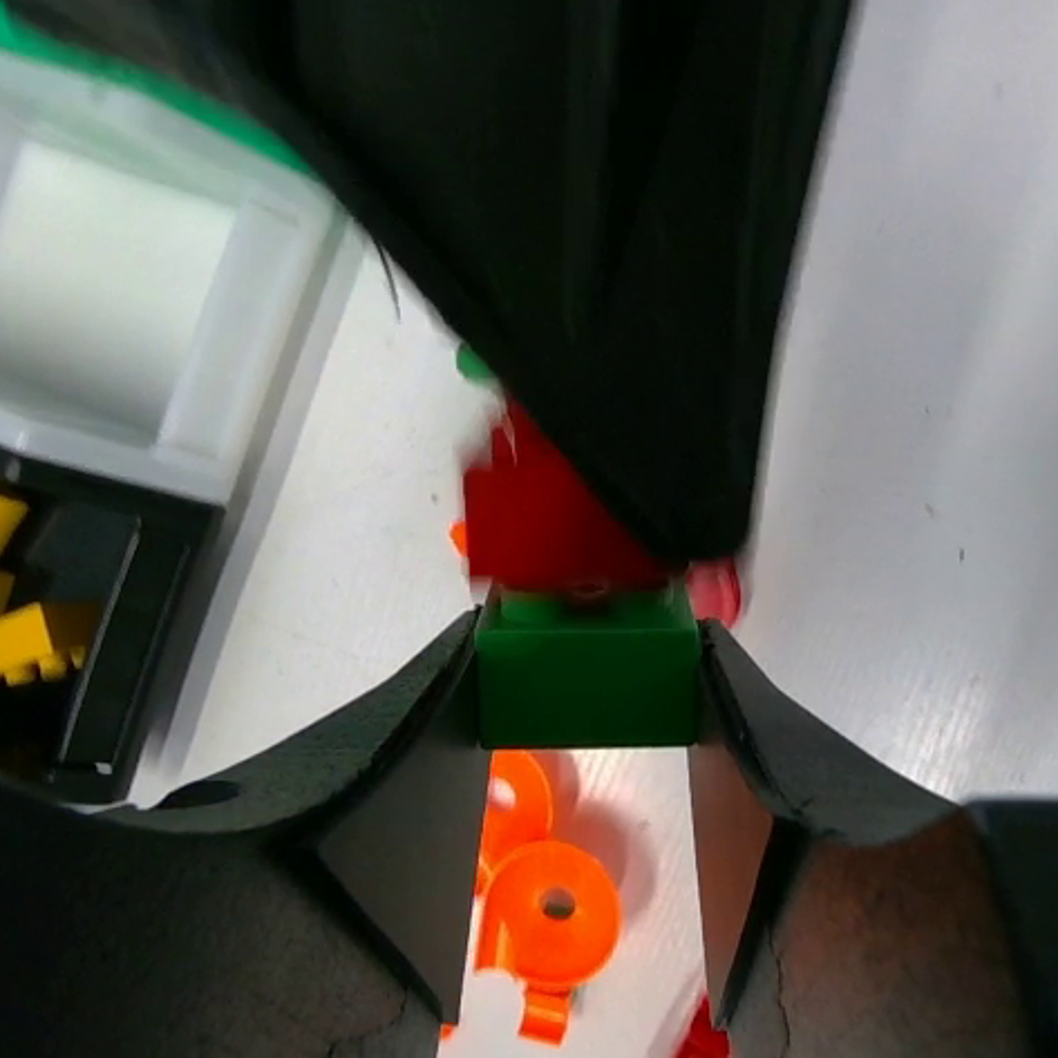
Prompt: After a quarter turn clockwise of the image, which of the orange disc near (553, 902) or the green brick near (569, 678) lies closer to the right edge?
Response: the green brick

Prompt: If someone viewed this photo upside down, would the green brick near (569, 678) look lower than the orange disc to them?
Response: yes

